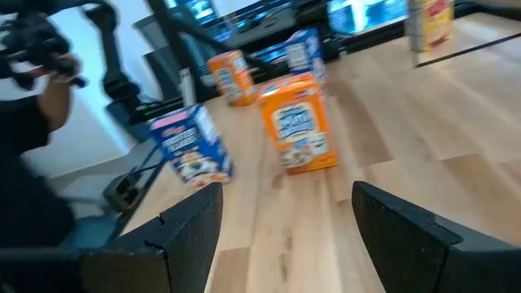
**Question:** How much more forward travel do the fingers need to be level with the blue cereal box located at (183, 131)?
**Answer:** about 25.0 centimeters

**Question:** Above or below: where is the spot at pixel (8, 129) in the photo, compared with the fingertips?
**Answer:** above

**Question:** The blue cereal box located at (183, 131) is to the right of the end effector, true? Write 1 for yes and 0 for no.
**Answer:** 0

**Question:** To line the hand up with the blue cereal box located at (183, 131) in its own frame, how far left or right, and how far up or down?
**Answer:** left by 12.4 centimeters, then down by 5.2 centimeters

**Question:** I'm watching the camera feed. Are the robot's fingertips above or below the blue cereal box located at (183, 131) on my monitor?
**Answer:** below

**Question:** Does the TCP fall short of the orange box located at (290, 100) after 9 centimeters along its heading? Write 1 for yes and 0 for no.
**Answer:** 1

